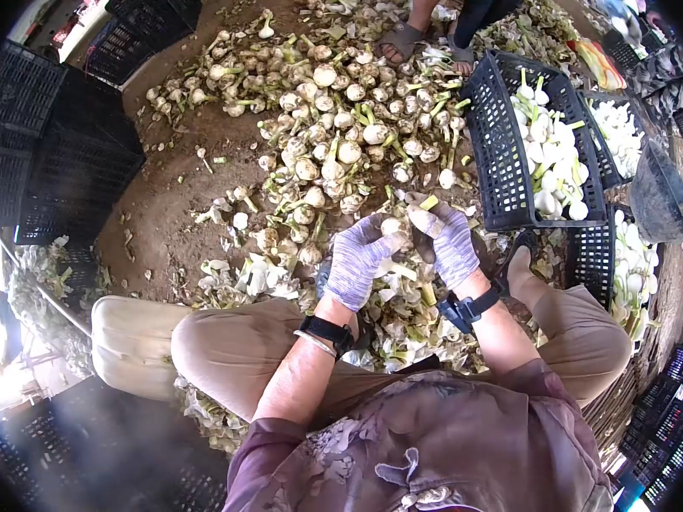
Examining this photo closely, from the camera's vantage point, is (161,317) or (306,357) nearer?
(306,357)

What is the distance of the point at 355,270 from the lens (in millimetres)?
315

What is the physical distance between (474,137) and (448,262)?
518 millimetres

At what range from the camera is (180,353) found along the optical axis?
0.288 meters

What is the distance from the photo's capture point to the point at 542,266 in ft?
2.013

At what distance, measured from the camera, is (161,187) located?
0.709 meters

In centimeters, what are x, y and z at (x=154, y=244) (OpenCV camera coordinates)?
(-63.1, -4.1, 71.9)

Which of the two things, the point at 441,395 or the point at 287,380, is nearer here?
the point at 441,395

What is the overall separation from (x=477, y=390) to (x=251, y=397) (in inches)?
11.26

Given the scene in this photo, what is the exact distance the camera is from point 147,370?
1.836 ft

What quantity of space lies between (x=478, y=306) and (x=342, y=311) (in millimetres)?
179

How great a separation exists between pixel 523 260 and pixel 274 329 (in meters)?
0.627

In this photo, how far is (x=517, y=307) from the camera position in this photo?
627 millimetres

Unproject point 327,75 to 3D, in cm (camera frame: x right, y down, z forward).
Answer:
(-3.5, -44.6, 53.5)

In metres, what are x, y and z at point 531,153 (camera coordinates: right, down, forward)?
(0.464, -0.253, 0.480)

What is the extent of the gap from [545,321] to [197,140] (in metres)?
1.065

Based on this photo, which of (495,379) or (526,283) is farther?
(526,283)

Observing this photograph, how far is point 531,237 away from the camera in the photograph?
590 millimetres

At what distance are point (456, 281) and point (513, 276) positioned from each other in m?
0.379

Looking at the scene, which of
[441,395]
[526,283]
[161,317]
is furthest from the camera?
[161,317]

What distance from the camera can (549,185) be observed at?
0.476 metres

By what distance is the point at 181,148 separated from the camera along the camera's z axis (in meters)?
0.702

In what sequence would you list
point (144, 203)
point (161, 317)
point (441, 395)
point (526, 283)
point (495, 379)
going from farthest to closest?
point (144, 203), point (161, 317), point (526, 283), point (495, 379), point (441, 395)
